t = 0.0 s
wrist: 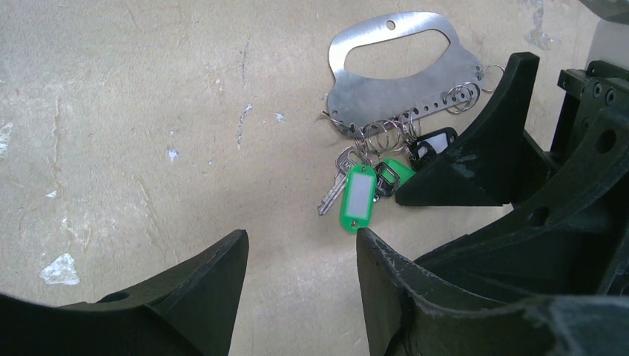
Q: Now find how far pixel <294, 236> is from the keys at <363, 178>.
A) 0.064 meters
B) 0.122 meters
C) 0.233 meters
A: A) 0.064 meters
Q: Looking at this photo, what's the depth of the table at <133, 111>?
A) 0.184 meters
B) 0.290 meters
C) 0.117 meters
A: A) 0.184 meters
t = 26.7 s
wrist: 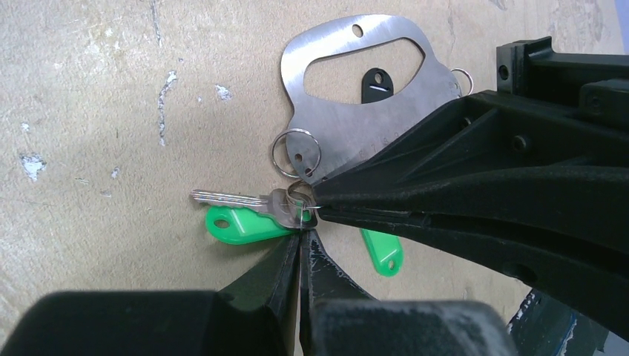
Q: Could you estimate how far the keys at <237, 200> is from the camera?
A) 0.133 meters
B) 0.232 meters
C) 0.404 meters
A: A) 0.133 meters
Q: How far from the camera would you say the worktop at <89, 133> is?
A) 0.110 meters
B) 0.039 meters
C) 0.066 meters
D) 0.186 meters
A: A) 0.110 meters
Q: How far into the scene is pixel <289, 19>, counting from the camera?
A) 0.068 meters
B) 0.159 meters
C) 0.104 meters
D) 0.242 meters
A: B) 0.159 meters
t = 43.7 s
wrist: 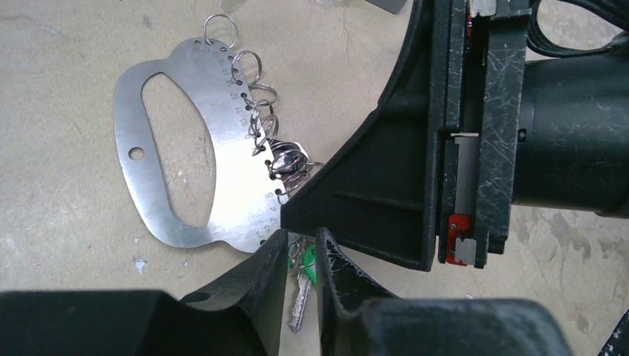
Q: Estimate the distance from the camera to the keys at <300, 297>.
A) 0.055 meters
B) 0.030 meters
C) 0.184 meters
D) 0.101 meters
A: C) 0.184 meters
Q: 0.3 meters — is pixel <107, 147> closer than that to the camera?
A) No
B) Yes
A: B) Yes
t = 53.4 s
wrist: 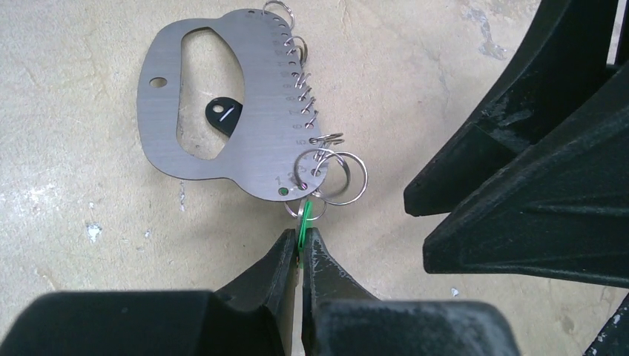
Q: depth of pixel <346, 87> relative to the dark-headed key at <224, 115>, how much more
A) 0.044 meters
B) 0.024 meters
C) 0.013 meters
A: A) 0.044 meters
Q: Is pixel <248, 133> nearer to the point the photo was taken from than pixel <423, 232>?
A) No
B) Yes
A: B) Yes
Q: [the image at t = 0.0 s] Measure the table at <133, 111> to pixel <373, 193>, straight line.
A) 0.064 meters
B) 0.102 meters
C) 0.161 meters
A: C) 0.161 meters
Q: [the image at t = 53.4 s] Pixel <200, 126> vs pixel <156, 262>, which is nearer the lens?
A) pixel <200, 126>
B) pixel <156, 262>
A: B) pixel <156, 262>
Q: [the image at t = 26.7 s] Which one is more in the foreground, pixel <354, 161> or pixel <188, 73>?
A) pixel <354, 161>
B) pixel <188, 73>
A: B) pixel <188, 73>
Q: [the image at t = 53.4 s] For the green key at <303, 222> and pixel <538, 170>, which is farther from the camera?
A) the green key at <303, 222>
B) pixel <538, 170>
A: A) the green key at <303, 222>
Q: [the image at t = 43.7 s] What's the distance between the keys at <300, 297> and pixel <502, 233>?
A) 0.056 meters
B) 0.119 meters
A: B) 0.119 meters
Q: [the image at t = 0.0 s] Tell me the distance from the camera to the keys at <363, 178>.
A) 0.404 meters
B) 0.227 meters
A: B) 0.227 meters
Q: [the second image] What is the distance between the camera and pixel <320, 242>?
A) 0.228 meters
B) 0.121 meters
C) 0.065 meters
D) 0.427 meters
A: B) 0.121 meters
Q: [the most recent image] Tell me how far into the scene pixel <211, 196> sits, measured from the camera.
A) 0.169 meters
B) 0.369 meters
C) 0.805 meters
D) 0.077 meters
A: A) 0.169 meters
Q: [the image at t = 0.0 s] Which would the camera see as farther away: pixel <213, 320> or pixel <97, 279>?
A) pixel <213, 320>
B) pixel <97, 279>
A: B) pixel <97, 279>
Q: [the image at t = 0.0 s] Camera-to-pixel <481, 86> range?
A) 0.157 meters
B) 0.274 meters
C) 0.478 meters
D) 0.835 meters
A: B) 0.274 meters
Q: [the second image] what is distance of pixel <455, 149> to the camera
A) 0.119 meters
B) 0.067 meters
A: A) 0.119 meters
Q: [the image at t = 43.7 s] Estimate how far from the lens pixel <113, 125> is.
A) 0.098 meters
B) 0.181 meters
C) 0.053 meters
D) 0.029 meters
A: B) 0.181 meters
